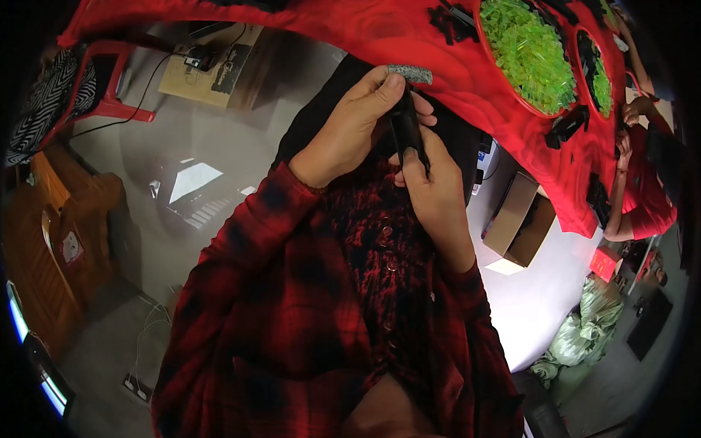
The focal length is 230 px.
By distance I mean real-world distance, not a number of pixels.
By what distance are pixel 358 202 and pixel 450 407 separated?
25.2 centimetres

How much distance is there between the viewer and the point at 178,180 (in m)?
1.33

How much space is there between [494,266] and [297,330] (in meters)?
1.01

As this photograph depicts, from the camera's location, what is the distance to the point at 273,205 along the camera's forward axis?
237mm

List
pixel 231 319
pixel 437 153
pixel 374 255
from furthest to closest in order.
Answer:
pixel 374 255
pixel 437 153
pixel 231 319

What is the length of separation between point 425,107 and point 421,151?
4.9 cm

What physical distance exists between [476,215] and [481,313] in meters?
0.78

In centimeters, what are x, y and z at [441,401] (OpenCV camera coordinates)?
(7.1, 14.1, 12.3)

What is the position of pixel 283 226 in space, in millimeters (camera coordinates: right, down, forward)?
(-76, 9, 253)

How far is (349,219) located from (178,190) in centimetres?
171.9

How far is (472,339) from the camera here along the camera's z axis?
205 millimetres

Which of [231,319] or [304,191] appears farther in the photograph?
[304,191]

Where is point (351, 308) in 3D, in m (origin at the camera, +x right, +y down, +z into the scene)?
(0.001, 0.077, 0.184)

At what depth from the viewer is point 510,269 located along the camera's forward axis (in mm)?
871

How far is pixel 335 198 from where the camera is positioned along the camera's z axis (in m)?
0.30

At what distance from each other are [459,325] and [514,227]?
800mm

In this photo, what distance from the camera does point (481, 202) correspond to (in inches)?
36.84

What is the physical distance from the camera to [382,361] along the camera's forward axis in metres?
0.16

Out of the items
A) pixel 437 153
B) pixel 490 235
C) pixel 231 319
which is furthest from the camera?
pixel 490 235

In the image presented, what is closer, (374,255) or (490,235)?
(374,255)

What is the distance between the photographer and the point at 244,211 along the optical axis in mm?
246

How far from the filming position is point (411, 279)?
0.24 meters

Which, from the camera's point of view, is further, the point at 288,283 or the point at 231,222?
the point at 231,222
